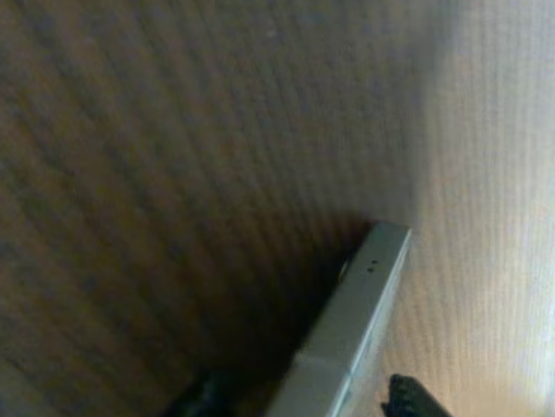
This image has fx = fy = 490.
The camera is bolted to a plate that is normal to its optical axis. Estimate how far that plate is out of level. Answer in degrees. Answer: 44
